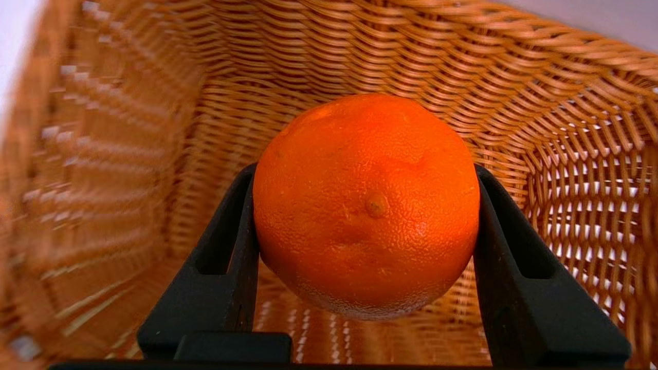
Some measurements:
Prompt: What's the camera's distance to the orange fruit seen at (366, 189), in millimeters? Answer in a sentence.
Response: The camera sees the orange fruit seen at (366, 189) at a depth of 80 millimeters.

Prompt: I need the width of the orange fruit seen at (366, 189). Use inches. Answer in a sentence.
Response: Measured across, the orange fruit seen at (366, 189) comes to 2.5 inches.

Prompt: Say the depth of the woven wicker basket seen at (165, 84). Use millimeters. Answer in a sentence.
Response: From where the picture was taken, the woven wicker basket seen at (165, 84) is about 183 millimeters away.

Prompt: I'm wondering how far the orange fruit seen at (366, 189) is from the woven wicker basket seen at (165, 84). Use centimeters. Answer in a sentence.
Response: In the real scene, the woven wicker basket seen at (165, 84) and the orange fruit seen at (366, 189) are separated by 15.4 centimeters, point to point.

